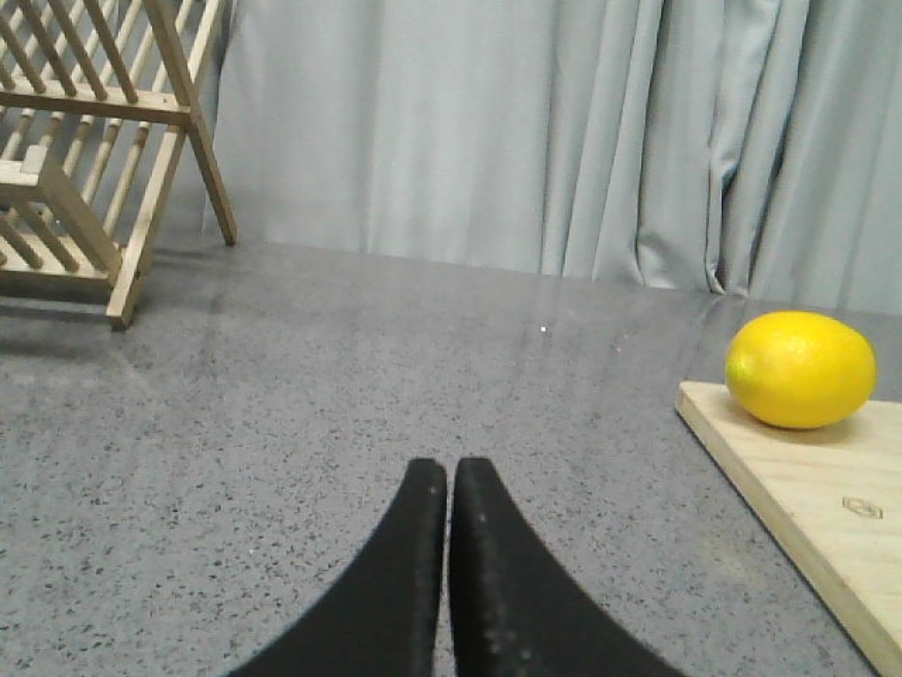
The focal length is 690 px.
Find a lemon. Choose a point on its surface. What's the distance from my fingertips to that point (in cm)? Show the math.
Where the fingertips would meet: pixel (449, 508), depth: about 11.6 cm
Lemon: pixel (798, 370), depth: about 36.7 cm
Forward = object depth - fingertip depth = 36.7 - 11.6 = 25.1 cm
Right of the fingertips: about 18.2 cm
Down from the fingertips: about -0.2 cm
Distance = sqrt(forward^2 + right^2 + down^2) = sqrt(25.1^2 + 18.2^2 + (-0.2)^2) = 31.0 cm
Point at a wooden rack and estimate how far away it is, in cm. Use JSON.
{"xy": [100, 143], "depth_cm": 56.7}
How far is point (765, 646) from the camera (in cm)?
25.6
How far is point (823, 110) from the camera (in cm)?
71.9
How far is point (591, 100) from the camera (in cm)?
72.6
